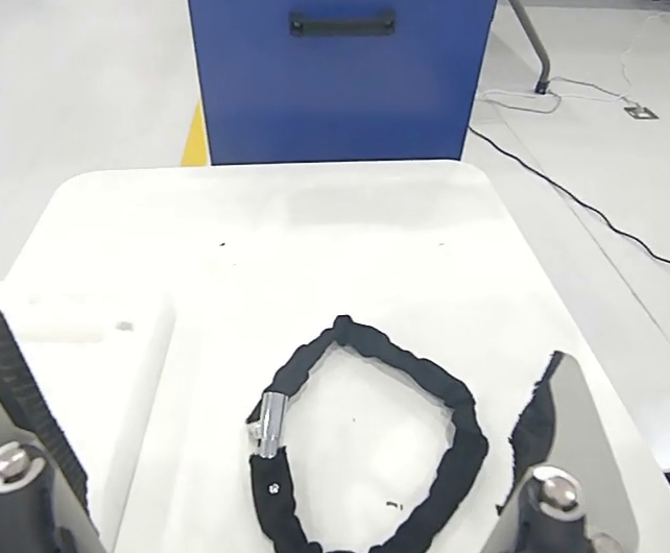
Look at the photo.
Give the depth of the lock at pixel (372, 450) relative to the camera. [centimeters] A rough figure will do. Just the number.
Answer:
38
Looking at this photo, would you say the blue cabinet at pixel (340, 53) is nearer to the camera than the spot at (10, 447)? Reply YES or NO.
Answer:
NO
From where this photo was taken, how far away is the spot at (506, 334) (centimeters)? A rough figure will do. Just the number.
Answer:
49
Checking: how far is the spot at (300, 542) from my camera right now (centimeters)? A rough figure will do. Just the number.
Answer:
30
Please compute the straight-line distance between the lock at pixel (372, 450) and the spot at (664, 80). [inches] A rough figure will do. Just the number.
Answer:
128
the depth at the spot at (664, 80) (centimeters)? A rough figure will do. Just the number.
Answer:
285
